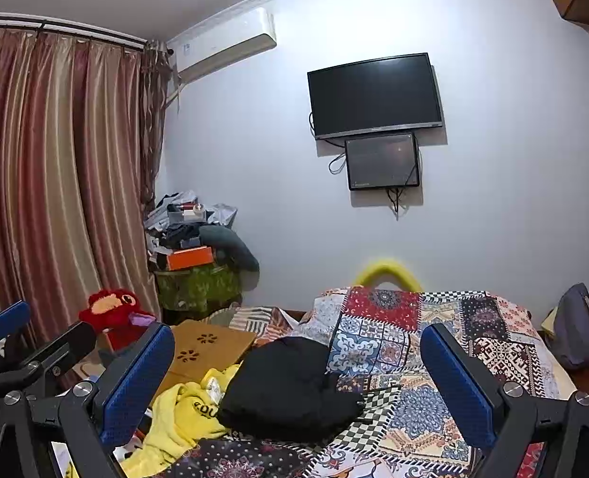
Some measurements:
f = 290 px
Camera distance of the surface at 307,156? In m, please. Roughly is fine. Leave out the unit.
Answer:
1.7
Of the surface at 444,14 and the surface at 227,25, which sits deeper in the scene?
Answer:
surface at 227,25
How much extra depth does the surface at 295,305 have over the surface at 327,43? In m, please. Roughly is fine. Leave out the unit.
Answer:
0.4
